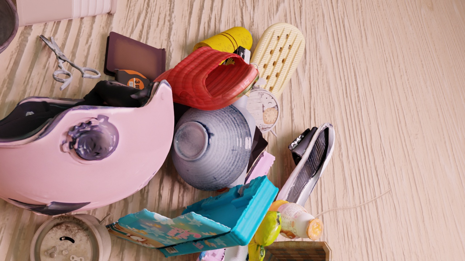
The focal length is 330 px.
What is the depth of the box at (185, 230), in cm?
45.4
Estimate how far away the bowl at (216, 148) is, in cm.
47.3
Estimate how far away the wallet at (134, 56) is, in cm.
63.9
